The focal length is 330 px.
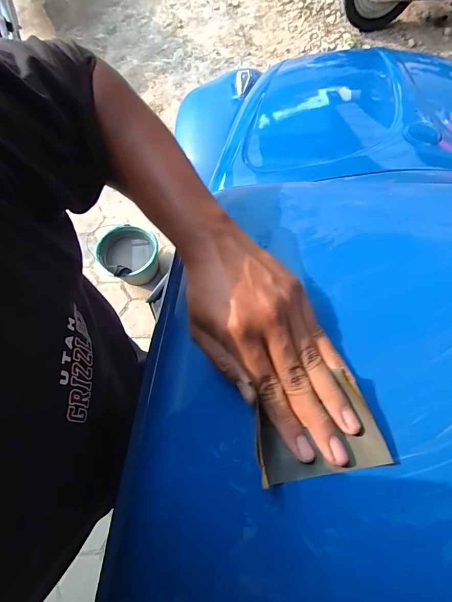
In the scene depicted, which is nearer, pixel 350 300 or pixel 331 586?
pixel 331 586

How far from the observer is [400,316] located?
298 millimetres

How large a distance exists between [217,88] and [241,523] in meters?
1.548

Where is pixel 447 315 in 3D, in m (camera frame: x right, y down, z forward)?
(0.195, 0.013, 0.292)

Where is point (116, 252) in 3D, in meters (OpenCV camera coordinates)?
(-0.551, -0.243, 1.667)

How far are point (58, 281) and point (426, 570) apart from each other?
0.350 meters

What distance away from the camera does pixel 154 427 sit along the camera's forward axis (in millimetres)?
350

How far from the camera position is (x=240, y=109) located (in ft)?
4.050

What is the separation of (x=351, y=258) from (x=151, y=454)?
0.281m

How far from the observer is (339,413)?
255 mm

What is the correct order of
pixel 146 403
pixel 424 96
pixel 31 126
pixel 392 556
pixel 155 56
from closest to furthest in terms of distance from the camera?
1. pixel 392 556
2. pixel 31 126
3. pixel 146 403
4. pixel 424 96
5. pixel 155 56

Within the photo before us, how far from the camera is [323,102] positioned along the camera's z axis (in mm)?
1581

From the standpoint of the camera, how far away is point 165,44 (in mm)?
2256

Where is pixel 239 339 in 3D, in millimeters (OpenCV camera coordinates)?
(10, 30, 260)

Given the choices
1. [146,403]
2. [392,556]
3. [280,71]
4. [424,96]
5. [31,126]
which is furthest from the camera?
[424,96]

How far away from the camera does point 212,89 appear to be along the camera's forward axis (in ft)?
4.606

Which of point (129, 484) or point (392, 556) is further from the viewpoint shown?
point (129, 484)

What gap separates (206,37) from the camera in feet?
7.605

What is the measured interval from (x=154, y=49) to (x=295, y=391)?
274.4 cm

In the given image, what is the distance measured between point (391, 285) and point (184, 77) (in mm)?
2520

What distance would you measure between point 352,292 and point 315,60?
1.381 metres

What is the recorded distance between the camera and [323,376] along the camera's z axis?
26.6 centimetres

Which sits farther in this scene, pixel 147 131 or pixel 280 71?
pixel 280 71
